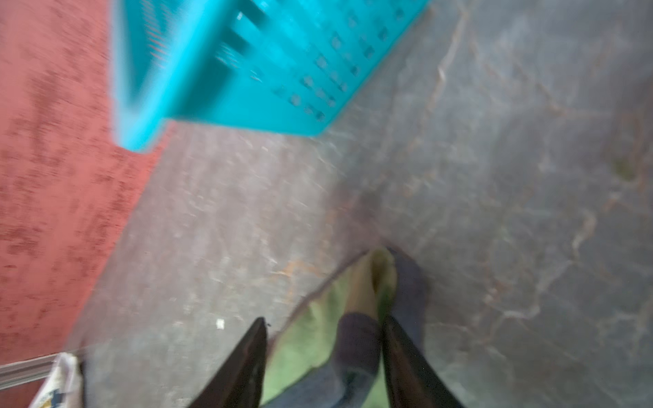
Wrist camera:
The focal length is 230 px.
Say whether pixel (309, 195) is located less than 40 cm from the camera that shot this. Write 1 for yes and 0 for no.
1
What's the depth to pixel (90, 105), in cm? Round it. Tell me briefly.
Relative to the camera, pixel (90, 105) sits at a depth of 29 cm.
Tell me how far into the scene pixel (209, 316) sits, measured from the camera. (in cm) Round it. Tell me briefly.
Pixel (209, 316) appears at a camera distance of 21 cm.
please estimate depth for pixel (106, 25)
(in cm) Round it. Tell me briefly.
The depth of pixel (106, 25) is 25 cm.
